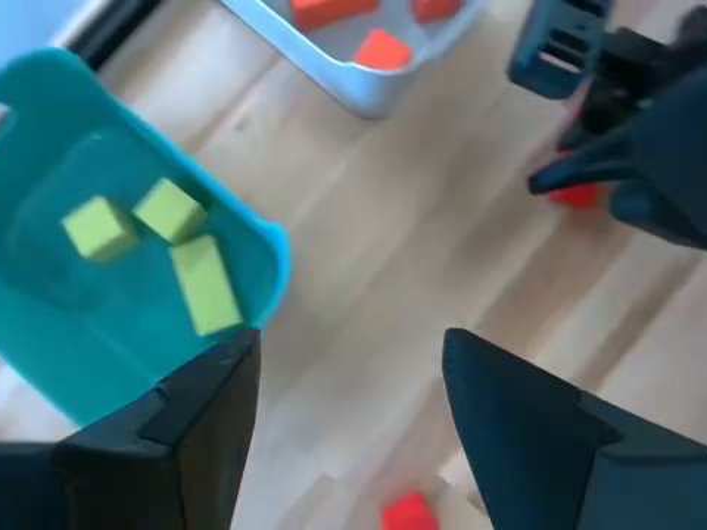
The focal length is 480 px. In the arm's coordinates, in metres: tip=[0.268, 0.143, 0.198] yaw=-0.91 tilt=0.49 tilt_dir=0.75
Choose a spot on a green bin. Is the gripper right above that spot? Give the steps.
Green bin: pixel (21, 164)
Spot straight below the gripper: (348, 341)
Error right in the picture ≈ -0.213 m
Error up in the picture ≈ 0.115 m
Picture right, in the arm's axes = (cos(yaw), sin(yaw)) = (cos(-0.91), sin(-0.91)) = (0.614, -0.790)
Picture up, in the arm's axes = (-sin(yaw), cos(yaw)) = (0.790, 0.614)
Move = error right * picture right + error up * picture up = -0.213 * (0.614, -0.790) + 0.115 * (0.790, 0.614) = (-0.040, 0.239) m
New position = tip + move = (0.268, 0.143) + (-0.040, 0.239) = (0.228, 0.382) m
Length of the move = sqrt((-0.040)^2 + 0.239^2) = 0.242 m
Lined up (within 0.02 m)? 0.242 >= 0.02, so no
